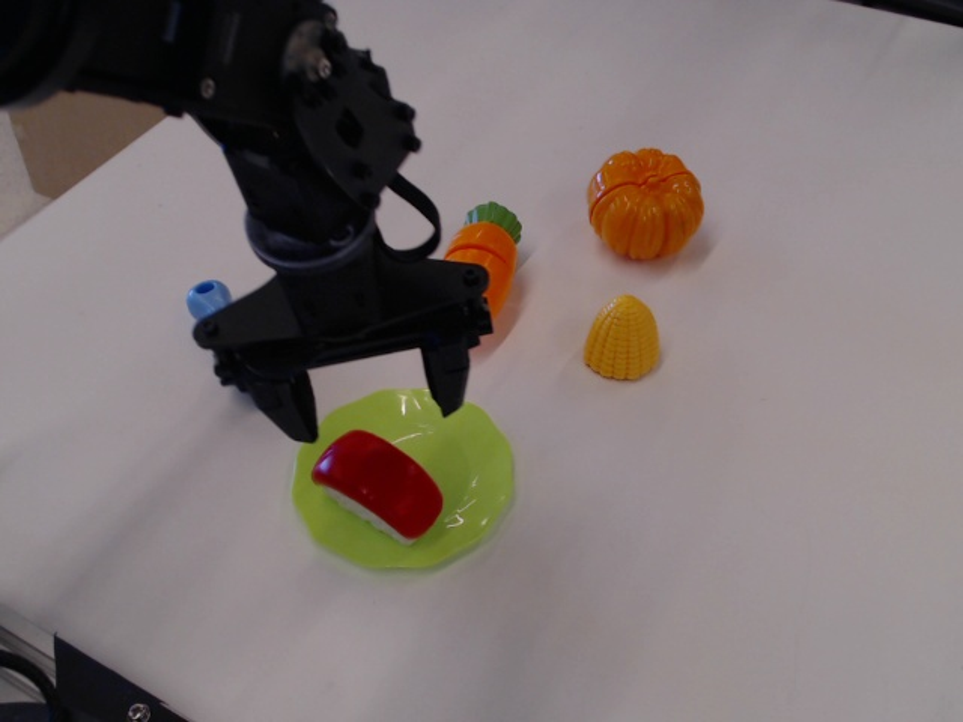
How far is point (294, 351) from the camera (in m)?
0.328
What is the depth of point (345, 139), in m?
0.252
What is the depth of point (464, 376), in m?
0.337
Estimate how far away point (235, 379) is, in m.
0.333
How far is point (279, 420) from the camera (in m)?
0.343
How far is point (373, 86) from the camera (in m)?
0.256
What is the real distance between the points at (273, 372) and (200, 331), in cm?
2.8
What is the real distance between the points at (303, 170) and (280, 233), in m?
0.036
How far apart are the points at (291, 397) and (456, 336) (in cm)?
6.5
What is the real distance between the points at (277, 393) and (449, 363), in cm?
6.2
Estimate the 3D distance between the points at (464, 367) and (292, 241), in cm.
8.7
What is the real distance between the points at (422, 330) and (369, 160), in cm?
8.8
